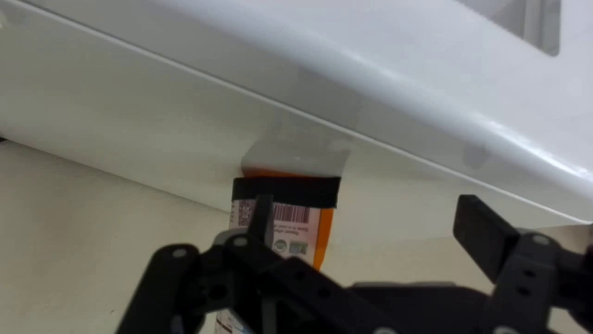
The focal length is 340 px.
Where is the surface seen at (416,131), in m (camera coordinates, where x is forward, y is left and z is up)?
(0.132, -0.046, 0.014)

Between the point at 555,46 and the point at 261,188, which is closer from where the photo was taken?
the point at 555,46

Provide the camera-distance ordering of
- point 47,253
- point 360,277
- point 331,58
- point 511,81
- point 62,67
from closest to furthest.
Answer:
1. point 331,58
2. point 511,81
3. point 62,67
4. point 47,253
5. point 360,277

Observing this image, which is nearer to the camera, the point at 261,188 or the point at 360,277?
the point at 261,188

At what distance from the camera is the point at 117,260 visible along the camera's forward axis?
0.412 m

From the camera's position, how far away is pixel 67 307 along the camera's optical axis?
390 mm

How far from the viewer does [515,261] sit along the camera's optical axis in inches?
3.82

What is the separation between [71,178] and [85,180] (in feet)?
0.055

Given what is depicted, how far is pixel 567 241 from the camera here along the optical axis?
55.6cm

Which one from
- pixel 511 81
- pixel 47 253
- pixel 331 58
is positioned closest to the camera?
pixel 331 58

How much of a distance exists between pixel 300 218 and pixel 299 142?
0.185ft

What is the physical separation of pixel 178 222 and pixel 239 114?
0.325m

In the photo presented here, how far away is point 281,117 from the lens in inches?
5.72

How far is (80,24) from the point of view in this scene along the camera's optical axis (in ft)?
0.397

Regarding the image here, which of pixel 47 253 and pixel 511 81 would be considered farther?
pixel 47 253

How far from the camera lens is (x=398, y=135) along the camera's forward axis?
0.450 ft

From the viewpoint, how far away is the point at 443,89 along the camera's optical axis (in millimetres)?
122

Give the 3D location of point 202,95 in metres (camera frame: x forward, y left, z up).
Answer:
(0.145, 0.041, 0.031)

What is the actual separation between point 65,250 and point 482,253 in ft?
1.451

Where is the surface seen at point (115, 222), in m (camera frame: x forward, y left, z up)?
(0.420, 0.227, -0.067)

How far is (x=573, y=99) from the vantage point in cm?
14.1

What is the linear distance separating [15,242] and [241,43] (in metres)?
0.435

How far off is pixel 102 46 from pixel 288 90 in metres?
0.072
